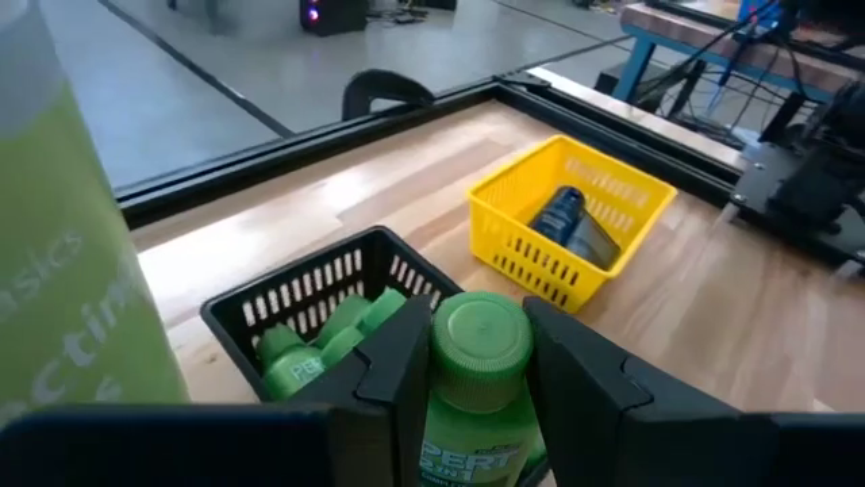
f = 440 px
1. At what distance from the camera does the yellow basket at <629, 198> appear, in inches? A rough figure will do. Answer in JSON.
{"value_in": 15}
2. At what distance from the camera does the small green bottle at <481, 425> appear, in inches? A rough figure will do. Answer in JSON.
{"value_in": 4}
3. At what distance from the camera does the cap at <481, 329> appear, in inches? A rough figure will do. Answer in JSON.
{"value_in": 4}
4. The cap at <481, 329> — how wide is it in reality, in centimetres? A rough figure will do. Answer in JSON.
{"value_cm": 2}
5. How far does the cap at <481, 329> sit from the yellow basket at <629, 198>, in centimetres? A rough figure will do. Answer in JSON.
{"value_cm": 33}
